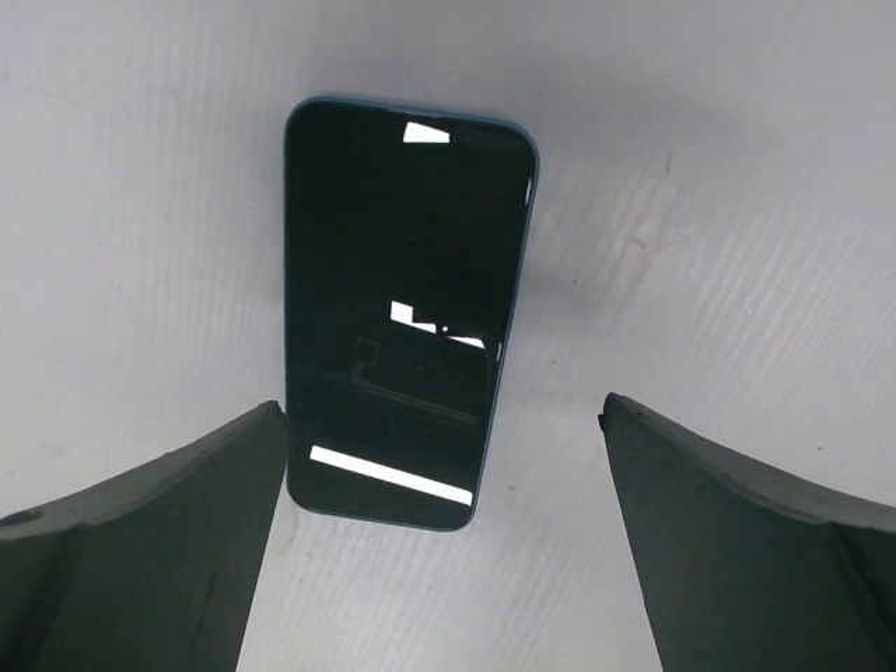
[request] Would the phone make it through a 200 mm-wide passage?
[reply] yes
